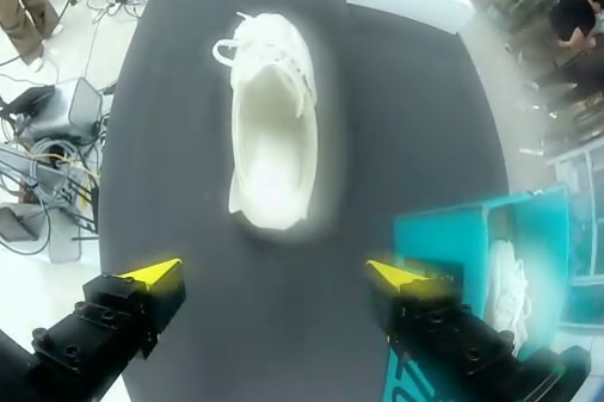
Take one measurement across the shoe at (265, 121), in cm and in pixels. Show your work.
Real span ≈ 7.8 cm
Endpoints: (232, 125), (315, 117)
Span in the image = sqrt((315 - 232)^2 + (125 - 117)^2) = 83 px
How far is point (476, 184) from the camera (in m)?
0.338
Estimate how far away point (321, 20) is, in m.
0.372
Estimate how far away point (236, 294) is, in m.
0.273
